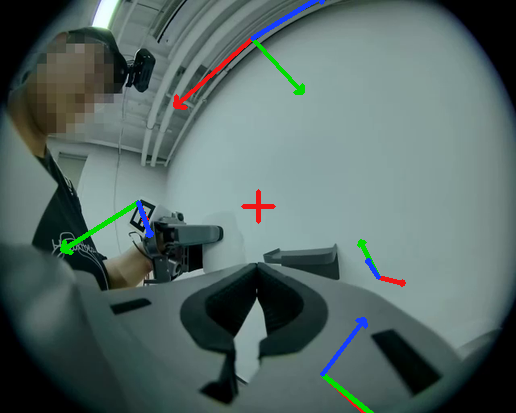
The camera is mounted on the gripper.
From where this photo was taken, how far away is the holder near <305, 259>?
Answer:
23.0 centimeters
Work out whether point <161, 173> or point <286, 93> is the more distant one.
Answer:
Point <161, 173>
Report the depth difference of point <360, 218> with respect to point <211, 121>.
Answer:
-62.1 centimeters
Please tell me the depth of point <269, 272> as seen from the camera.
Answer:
8.1 centimeters
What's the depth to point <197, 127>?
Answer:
110.0 centimeters
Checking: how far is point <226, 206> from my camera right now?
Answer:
58.0 centimeters
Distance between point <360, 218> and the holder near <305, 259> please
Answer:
16.8 centimeters
